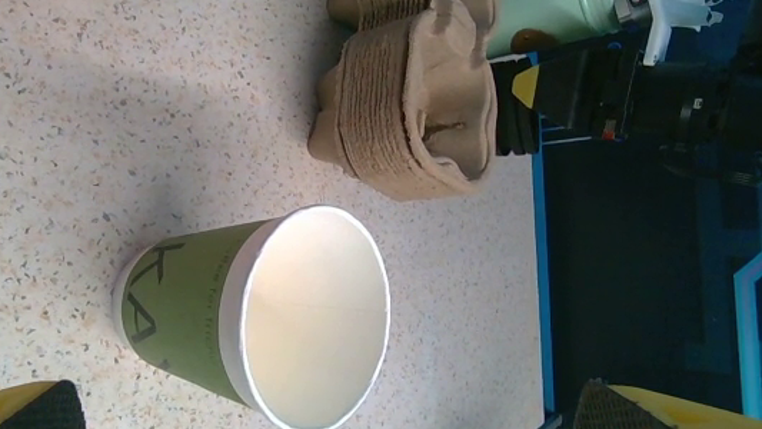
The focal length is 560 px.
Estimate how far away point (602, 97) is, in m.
0.41
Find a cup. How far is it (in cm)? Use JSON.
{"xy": [266, 312], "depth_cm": 27.9}
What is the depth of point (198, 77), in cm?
31.4
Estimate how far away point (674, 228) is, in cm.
66.6
